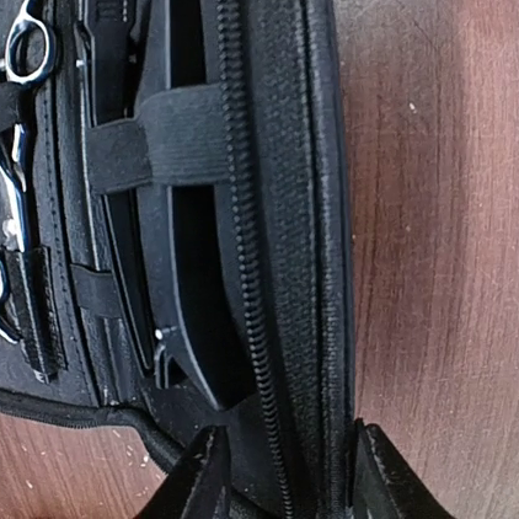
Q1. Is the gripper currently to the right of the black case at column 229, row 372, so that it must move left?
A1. yes

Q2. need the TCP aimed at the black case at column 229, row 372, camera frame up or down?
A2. up

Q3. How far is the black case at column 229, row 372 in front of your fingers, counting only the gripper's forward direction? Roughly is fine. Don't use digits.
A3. five millimetres

